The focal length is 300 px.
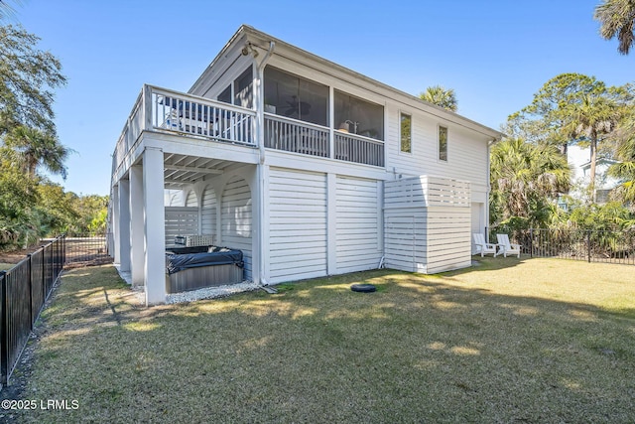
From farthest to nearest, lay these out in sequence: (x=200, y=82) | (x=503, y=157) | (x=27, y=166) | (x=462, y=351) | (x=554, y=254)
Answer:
(x=27, y=166) → (x=503, y=157) → (x=554, y=254) → (x=200, y=82) → (x=462, y=351)

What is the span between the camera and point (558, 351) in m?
3.56

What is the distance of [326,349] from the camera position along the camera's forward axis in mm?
3662

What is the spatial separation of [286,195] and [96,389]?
523 centimetres

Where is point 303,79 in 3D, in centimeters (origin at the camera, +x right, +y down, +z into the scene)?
(-38, -352, 797)

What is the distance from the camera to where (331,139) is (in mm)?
8375

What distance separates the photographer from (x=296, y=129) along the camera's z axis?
7.89 m

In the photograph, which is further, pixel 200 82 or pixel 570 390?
pixel 200 82

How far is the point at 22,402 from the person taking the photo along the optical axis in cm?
260

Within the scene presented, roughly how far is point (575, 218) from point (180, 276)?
14.6 metres

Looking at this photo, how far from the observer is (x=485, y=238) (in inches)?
525

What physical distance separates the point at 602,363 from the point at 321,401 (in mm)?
3116

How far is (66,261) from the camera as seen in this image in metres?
11.6

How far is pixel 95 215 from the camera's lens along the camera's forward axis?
993 inches

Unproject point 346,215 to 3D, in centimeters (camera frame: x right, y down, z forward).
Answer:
(85, 11, 863)

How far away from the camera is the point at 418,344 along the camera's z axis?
3785mm

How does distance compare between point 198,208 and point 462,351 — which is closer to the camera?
point 462,351

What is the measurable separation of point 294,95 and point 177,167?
3.71m

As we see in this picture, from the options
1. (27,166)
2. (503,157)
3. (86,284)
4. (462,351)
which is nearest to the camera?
(462,351)

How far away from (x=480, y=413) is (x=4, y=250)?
53.8ft

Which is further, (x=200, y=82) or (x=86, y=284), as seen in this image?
(x=200, y=82)

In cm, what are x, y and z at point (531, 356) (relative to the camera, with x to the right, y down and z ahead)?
(244, 165, 341)

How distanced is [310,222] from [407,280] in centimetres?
289
